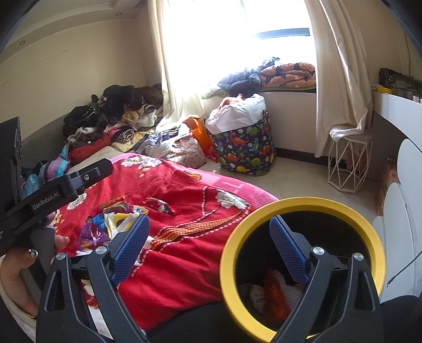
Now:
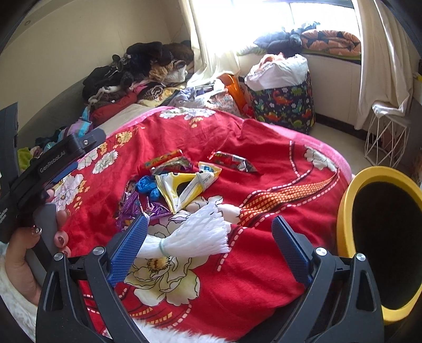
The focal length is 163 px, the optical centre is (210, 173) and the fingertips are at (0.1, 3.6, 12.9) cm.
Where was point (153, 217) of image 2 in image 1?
[99, 240]
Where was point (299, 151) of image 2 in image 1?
[211, 194]
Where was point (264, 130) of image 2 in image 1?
[186, 179]
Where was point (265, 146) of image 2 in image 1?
[184, 192]
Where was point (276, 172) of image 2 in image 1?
[189, 213]
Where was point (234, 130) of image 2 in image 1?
[166, 180]
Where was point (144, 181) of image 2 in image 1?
[98, 217]
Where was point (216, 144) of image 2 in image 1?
[151, 192]
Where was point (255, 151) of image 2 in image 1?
[176, 196]
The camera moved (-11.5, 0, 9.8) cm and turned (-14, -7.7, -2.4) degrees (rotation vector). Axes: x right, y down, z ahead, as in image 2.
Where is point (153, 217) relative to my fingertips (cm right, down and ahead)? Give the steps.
Same point in image 1: (99, 240)
Lens distortion: too large to triangulate
Estimated depth ≈ 20.4 cm
Right of the camera ≈ -7.7 cm
Down from the camera ≈ 6.0 cm
From the fingertips = (right, down, depth) - fingertips = (-7.7, 6.0, 20.4) - (0.1, 3.6, 12.9) = (-7.8, 2.4, 7.5) cm
Is that point where the fingertips would close? no
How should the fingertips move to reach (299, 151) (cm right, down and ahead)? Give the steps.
Same point in image 1: (211, 194)
Lens distortion: too large to triangulate
Estimated depth ≈ 26.9 cm
Right of the camera ≈ 16.7 cm
Down from the camera ≈ -4.0 cm
From the fingertips = (right, down, depth) - fingertips = (16.7, -4.0, 26.9) - (0.1, 3.6, 12.9) = (16.6, -7.6, 14.0) cm
Is that point where the fingertips would close? no
